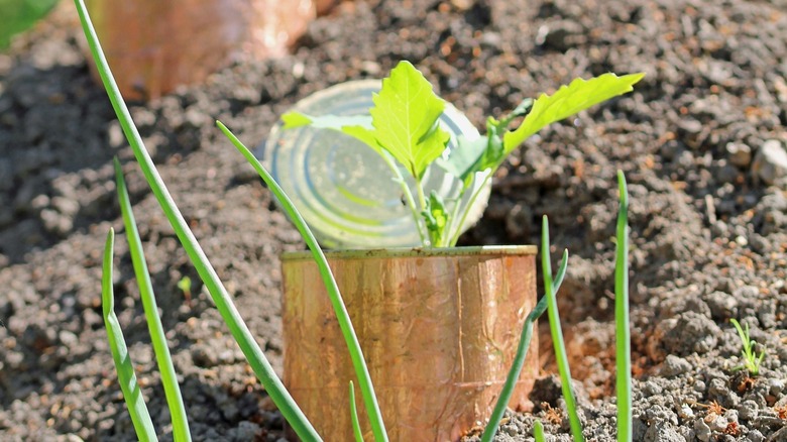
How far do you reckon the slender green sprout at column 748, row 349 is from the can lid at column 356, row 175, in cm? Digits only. 19.9
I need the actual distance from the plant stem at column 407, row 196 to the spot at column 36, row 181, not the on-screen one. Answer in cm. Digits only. 34.2
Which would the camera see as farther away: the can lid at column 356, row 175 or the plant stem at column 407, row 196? can lid
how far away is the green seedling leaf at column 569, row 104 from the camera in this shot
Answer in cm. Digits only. 47.5
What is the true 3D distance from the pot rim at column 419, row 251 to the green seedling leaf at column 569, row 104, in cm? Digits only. 7.8
